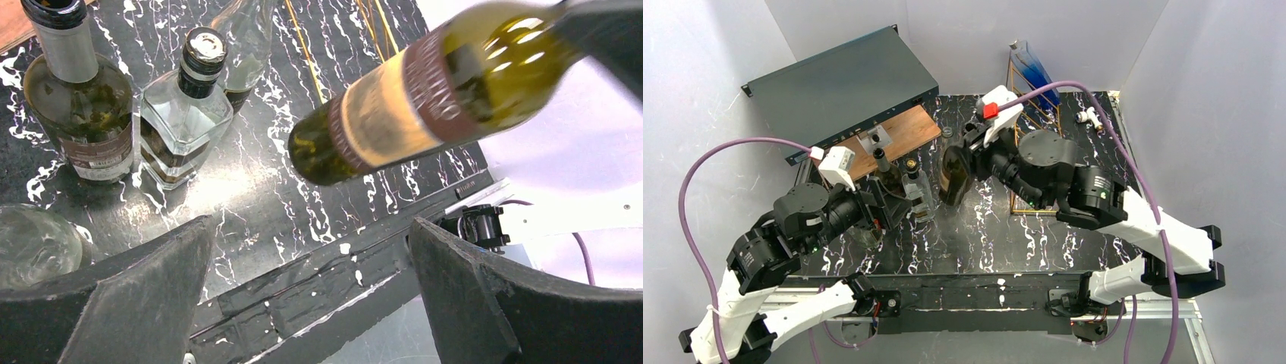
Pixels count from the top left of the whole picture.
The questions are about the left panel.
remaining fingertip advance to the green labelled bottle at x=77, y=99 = 0.123 metres
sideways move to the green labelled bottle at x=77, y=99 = 0.177 metres to the left
